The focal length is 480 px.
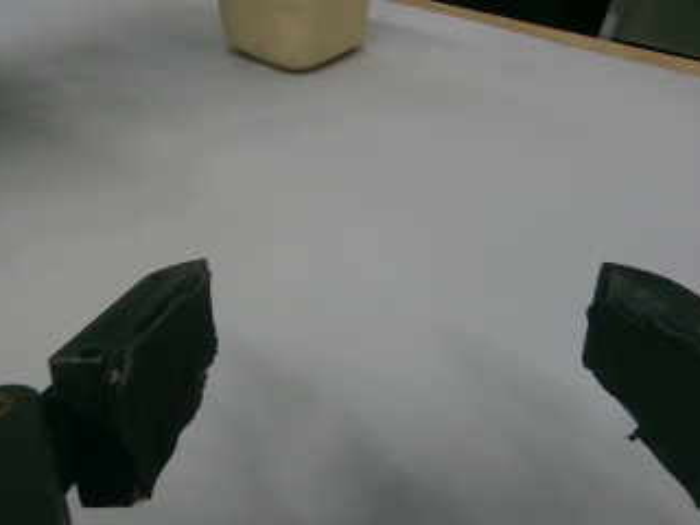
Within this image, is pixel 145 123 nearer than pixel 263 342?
No

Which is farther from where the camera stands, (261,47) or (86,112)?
(261,47)

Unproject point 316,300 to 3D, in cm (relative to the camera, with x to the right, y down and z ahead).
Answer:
(-1.2, 1.4, 17.4)

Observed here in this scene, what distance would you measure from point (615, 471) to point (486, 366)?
1.79 inches

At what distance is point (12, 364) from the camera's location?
0.15 meters

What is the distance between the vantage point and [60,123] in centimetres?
26.0

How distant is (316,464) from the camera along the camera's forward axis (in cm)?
13.2

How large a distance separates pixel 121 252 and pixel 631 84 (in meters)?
0.33

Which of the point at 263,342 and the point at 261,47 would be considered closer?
the point at 263,342

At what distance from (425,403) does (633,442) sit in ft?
0.20

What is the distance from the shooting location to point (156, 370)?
7.3cm

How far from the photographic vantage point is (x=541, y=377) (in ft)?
0.51

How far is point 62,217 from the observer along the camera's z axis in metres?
0.20

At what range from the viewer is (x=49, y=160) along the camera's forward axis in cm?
23.4

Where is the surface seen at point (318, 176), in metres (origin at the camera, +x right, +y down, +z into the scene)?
(-0.015, -0.042, 0.231)

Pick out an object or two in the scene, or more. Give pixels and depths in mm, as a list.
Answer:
- holder [298, 29]: 290 mm

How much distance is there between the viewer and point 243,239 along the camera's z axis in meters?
0.20

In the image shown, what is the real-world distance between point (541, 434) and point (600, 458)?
0.02 m
